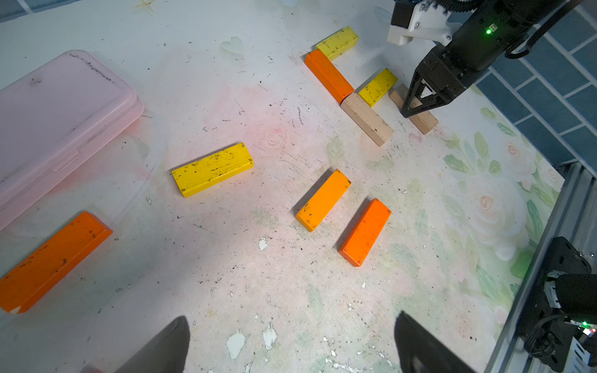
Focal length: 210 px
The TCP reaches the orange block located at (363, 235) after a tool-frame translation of 91 mm right, 71 mm down and 155 mm forward.
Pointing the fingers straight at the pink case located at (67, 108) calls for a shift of 227 mm left and 70 mm up.
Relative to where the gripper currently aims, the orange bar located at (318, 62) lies 40 mm right and 117 mm up.
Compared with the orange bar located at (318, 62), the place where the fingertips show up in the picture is lower.
